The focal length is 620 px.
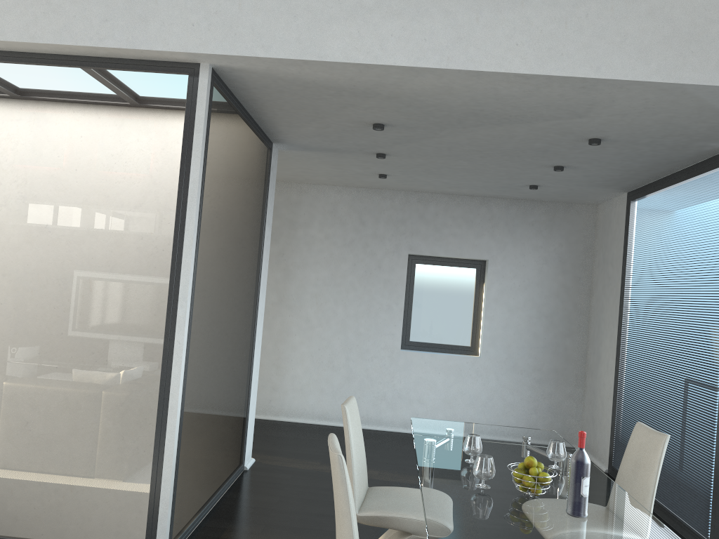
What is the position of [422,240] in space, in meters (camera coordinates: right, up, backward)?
(0.71, 0.33, -7.02)

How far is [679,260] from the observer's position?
15.8 ft

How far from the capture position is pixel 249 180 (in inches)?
177

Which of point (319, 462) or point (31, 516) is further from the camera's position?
point (319, 462)

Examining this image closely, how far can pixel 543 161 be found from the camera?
501 cm

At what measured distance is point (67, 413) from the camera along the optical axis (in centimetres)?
335

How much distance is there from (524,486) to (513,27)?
2.20 metres

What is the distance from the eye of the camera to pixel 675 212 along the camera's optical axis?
4.98m

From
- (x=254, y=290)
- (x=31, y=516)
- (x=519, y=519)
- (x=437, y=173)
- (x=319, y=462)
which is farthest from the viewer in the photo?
(x=437, y=173)

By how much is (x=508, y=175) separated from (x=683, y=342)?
80.1 inches

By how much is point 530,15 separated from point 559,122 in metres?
0.94

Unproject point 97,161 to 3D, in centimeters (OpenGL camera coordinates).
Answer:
(-143, 59, -340)

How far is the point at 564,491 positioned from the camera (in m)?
2.74

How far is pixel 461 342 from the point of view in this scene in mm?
7171

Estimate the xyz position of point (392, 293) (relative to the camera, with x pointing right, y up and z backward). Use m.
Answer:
(0.38, -0.27, -7.02)

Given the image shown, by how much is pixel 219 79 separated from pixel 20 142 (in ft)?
3.74

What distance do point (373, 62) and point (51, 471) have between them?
276 centimetres

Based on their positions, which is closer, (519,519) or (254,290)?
(519,519)

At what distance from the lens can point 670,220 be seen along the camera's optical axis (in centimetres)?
505

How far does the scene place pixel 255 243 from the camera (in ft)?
15.9

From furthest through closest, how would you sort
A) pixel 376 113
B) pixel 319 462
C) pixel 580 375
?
pixel 580 375 > pixel 319 462 > pixel 376 113

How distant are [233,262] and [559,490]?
2.51m

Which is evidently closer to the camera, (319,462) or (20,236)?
(20,236)
